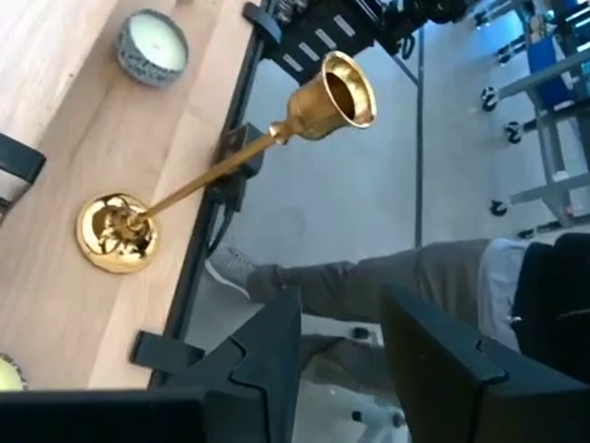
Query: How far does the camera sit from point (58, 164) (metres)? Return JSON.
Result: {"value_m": 0.31}
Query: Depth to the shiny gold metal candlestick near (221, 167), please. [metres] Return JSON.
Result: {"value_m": 0.22}
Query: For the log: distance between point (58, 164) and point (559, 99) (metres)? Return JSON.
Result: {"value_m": 4.28}
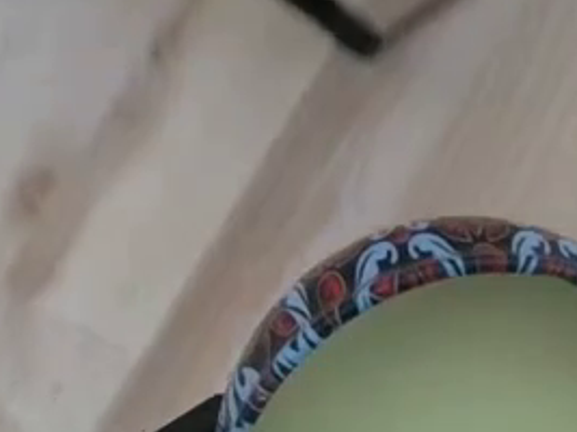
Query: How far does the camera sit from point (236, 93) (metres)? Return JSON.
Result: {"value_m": 0.23}
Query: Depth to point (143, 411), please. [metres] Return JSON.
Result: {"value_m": 0.23}
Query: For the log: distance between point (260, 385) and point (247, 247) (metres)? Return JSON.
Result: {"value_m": 0.16}
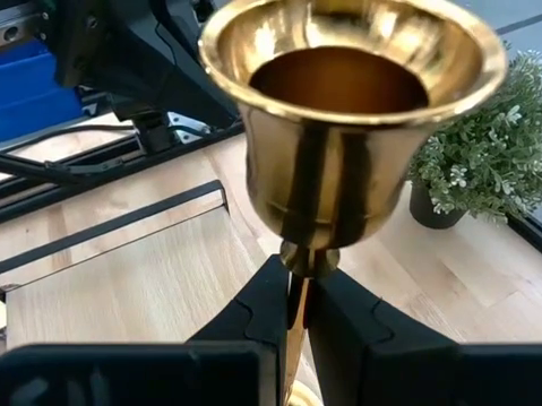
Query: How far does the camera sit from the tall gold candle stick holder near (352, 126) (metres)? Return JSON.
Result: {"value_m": 0.05}
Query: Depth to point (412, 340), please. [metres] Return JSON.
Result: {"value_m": 0.06}
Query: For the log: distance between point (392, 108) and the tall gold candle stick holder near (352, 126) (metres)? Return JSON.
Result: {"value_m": 0.03}
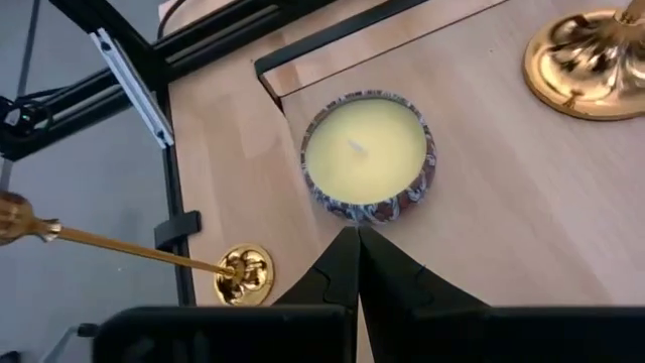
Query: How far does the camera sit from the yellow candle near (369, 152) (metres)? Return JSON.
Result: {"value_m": 0.15}
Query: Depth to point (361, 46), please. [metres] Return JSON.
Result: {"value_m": 0.21}
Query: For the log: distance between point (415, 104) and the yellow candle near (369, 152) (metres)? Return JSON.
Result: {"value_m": 0.06}
